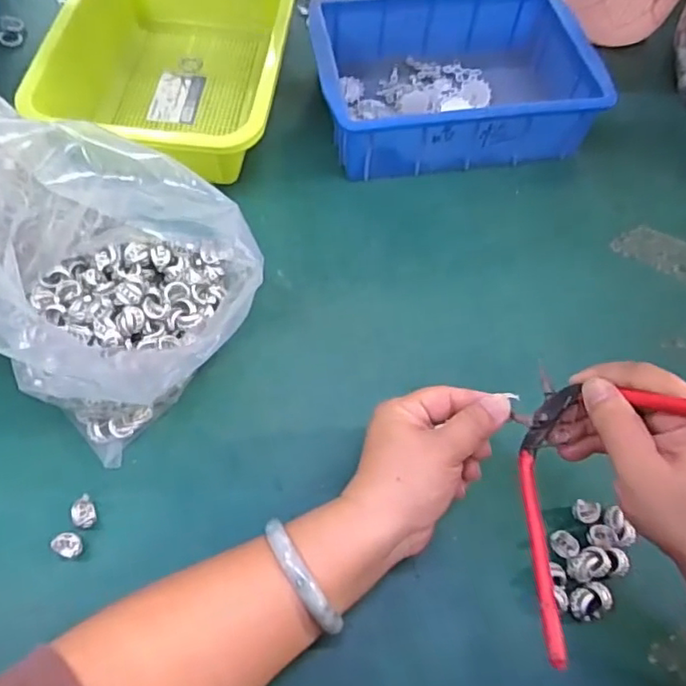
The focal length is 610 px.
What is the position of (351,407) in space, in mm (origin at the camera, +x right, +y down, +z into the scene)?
(6, 46, 435)

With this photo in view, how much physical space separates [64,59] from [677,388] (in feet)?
1.716

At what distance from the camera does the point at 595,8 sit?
58.7 cm

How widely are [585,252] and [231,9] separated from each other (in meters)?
0.428

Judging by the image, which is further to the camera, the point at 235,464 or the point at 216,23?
the point at 216,23

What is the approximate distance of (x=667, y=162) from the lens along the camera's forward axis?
564 mm

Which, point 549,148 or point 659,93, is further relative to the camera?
point 659,93

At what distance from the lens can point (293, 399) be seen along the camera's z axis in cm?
43.8

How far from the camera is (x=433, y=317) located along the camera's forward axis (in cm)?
48.2

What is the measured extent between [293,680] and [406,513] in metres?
0.121

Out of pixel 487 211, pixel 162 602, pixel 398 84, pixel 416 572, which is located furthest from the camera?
pixel 398 84

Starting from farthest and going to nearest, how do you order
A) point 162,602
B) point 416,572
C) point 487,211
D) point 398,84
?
point 398,84
point 487,211
point 416,572
point 162,602

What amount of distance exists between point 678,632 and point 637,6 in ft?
1.763

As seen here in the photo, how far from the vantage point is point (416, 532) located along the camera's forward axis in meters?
0.340

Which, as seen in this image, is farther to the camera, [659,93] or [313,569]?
[659,93]

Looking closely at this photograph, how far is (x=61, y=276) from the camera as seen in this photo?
412 mm

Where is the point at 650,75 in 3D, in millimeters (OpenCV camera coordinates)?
(313, -272, 613)

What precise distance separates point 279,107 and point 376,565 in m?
0.426

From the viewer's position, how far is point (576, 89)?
1.783 feet

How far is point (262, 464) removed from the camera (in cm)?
41.2

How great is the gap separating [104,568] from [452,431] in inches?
9.04

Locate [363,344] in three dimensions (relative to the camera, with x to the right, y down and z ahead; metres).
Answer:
(0.016, 0.001, 0.466)

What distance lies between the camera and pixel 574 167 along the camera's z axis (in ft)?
1.800
